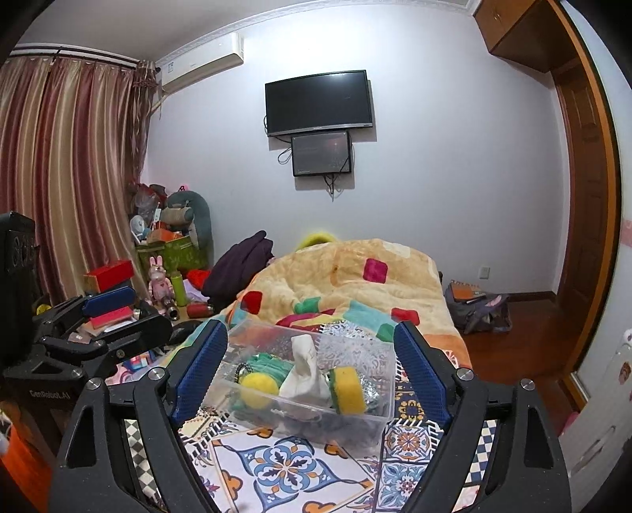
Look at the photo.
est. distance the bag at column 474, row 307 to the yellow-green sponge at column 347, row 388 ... 141.0cm
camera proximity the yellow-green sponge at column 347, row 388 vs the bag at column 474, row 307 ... the yellow-green sponge
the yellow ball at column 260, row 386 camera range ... 26.9cm
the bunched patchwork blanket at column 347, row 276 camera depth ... 86.6cm
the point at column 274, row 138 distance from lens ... 161.0cm
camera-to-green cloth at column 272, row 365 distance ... 33.9cm
